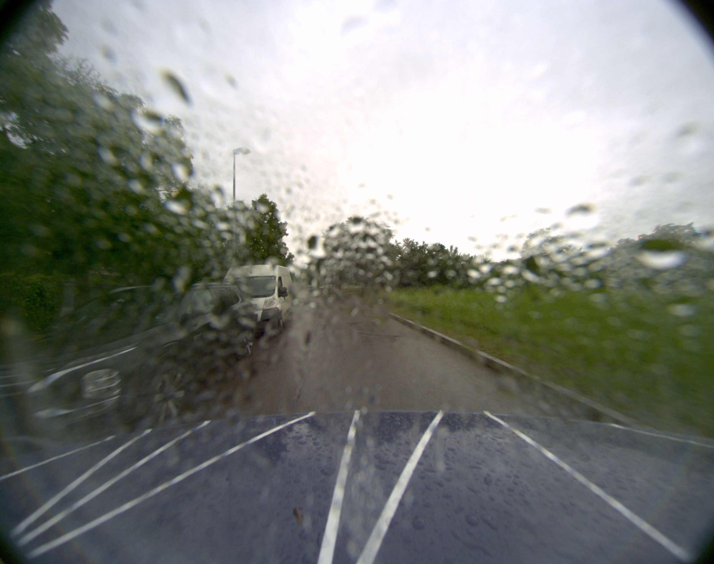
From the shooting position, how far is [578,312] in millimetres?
7844

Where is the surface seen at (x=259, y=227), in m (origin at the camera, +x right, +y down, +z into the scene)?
(-5.43, -3.12, 13.71)

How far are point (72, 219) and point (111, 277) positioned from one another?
7.72 ft

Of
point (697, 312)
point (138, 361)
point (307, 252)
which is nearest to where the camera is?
point (138, 361)

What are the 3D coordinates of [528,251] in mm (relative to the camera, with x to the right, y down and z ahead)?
(18443, -3645, 27125)

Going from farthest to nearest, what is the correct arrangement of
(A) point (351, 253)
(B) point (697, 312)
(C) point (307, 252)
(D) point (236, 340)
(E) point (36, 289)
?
(C) point (307, 252)
(A) point (351, 253)
(E) point (36, 289)
(B) point (697, 312)
(D) point (236, 340)

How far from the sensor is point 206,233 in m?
6.78

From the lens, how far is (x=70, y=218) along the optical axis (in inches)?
142

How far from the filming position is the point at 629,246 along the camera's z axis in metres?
28.8

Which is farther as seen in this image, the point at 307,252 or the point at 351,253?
the point at 307,252

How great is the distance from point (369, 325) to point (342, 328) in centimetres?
125

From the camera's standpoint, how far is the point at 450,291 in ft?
80.5

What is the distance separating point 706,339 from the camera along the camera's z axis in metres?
4.24

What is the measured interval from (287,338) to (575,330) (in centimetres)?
782

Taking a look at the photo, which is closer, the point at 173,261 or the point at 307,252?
the point at 173,261

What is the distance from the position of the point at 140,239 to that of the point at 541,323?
966cm

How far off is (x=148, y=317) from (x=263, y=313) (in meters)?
3.49

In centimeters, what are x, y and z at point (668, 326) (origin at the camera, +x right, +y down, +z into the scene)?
(668, 90, 540)

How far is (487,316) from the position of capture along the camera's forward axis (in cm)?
800

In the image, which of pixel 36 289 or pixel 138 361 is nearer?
pixel 138 361

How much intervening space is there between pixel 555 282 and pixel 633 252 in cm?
654

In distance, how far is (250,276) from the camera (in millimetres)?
8771

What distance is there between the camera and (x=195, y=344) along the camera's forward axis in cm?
354
